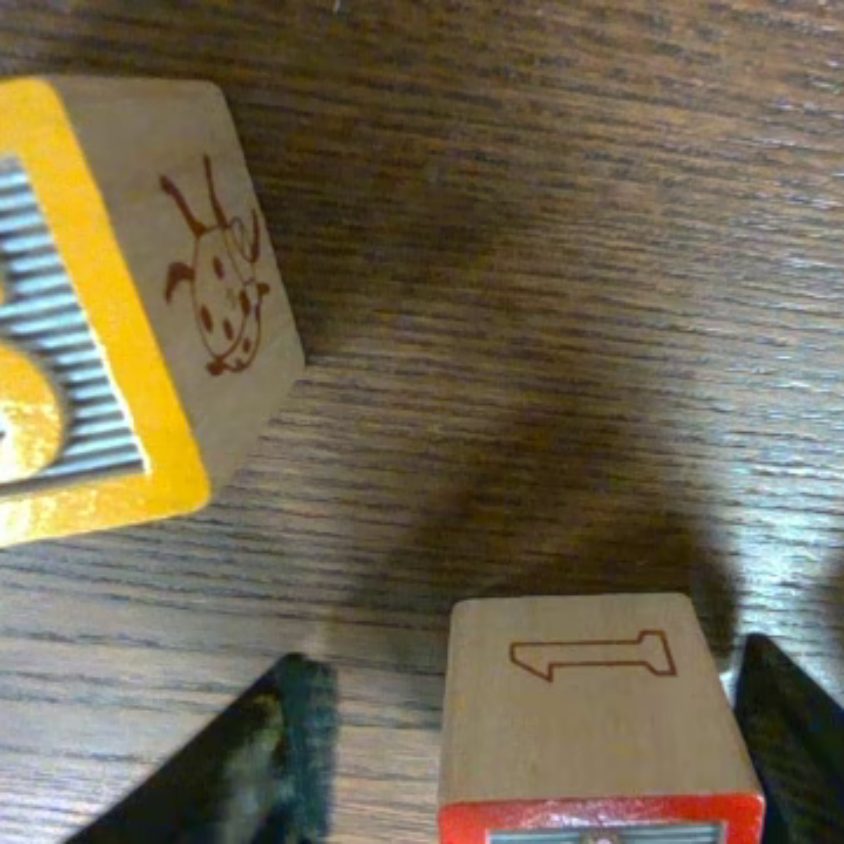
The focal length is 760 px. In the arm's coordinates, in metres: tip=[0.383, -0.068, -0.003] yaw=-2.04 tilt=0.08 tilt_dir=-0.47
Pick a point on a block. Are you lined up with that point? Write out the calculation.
Block: pixel (26, 362)
Where the gripper would land: (498, 663)
Offset right in the image ~ -0.032 m
Offset up in the image ~ 0.051 m
Image right, in the arm's axes = (cos(yaw), sin(yaw)) = (cos(-2.04), sin(-2.04)) = (-0.452, -0.892)
Image up, in the arm's axes = (-sin(yaw), cos(yaw)) = (0.892, -0.452)
Move = offset right * image right + offset up * image up = -0.032 * (-0.452, -0.892) + 0.051 * (0.892, -0.452) = (0.060, 0.005) m
Target = tip + move = (0.383, -0.068) + (0.060, 0.005) = (0.443, -0.063) m
Distance to move = sqrt(0.060**2 + 0.005**2) = 0.060 m
Lined up (within 0.02 m)? 0.060 >= 0.02, so no
